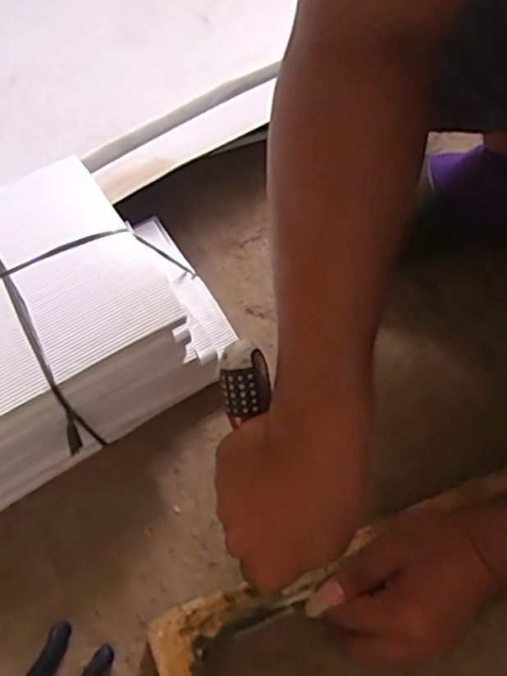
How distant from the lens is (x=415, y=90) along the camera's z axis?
366 mm

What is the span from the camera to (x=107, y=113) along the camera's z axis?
2.146 feet

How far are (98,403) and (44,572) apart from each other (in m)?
0.143

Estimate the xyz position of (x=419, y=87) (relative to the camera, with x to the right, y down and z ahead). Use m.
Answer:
(0.092, -0.141, 0.366)

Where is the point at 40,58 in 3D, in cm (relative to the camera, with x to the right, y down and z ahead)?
(-24.0, -31.4, 70.6)

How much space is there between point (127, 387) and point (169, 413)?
0.290ft

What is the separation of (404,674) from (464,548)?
0.371 feet

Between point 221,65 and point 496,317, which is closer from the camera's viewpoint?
point 496,317

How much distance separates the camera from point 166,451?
1.822 feet

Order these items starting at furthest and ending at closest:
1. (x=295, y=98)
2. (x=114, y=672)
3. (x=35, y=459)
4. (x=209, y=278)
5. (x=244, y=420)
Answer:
(x=209, y=278)
(x=35, y=459)
(x=114, y=672)
(x=244, y=420)
(x=295, y=98)

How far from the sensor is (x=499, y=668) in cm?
46.8

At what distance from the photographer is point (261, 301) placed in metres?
0.624

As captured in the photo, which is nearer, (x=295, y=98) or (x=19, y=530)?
(x=295, y=98)

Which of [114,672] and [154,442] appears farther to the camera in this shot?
[154,442]

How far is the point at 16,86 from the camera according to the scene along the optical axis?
2.265ft

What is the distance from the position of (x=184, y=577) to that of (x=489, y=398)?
29.8 cm

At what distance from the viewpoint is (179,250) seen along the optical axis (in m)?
0.646

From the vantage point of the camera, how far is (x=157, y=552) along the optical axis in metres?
0.509

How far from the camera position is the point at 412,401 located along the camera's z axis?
0.573m

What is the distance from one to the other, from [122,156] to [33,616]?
0.424 meters

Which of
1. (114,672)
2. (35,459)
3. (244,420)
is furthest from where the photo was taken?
(35,459)

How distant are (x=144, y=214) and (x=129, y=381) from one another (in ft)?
0.706

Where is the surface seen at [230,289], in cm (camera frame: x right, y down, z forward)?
(-2.4, -4.8, 63.4)
